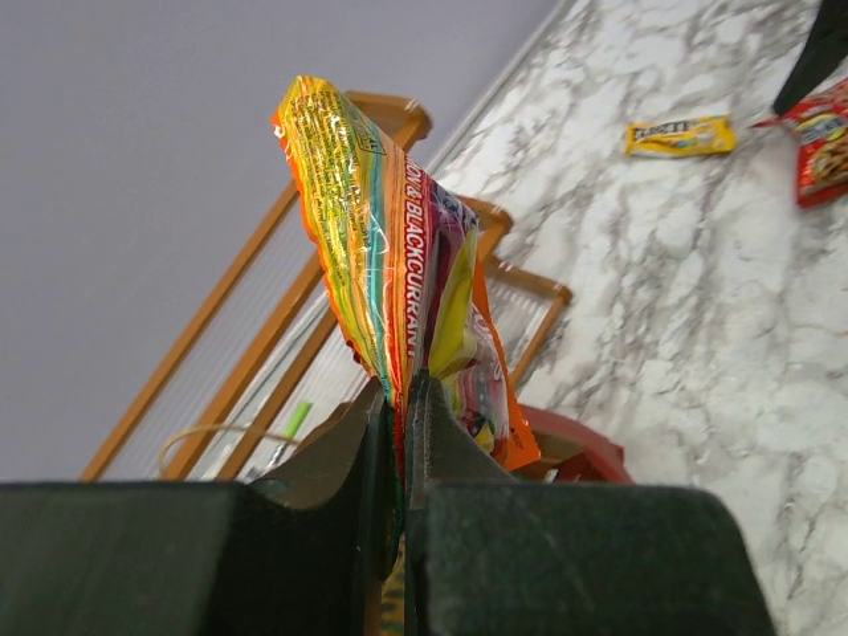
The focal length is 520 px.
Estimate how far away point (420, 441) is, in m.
0.095
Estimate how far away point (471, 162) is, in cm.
81.5
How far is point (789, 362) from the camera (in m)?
0.509
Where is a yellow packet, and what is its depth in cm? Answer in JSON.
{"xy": [702, 135], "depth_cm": 63.5}
